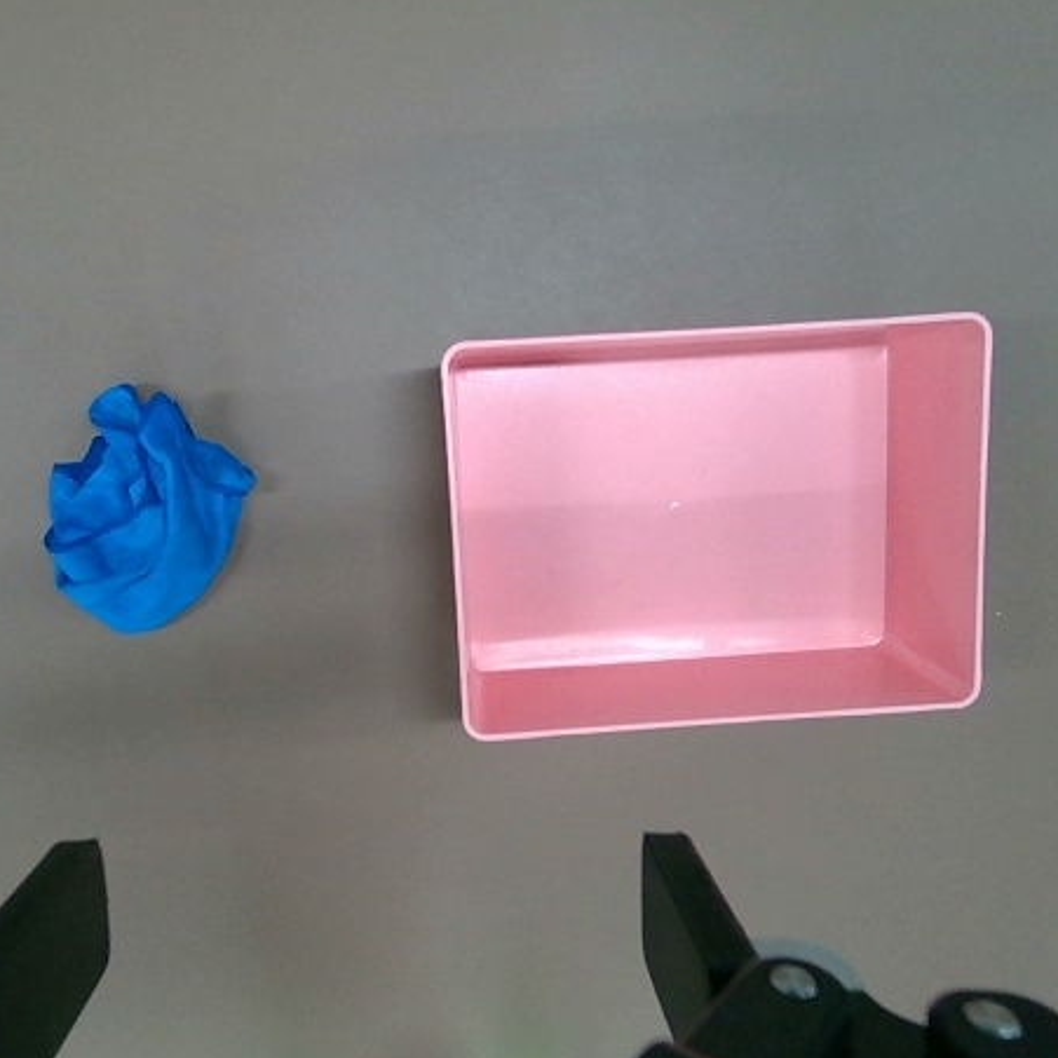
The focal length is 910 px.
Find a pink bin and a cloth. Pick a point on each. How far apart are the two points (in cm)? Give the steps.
Pink bin: at (714, 524), depth ≈ 63.3 cm
Cloth: at (144, 512), depth ≈ 58.7 cm
Offset across the image ≈ 38.3 cm
Depth offset = 63.3 − 58.7 = 4.6 cm
Distance = √(offset across the image² + depth offset²) = √(38.3² + 4.6²) = 38.6 cm
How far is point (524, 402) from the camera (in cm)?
62.0
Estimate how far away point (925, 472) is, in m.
0.59
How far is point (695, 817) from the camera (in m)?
0.66
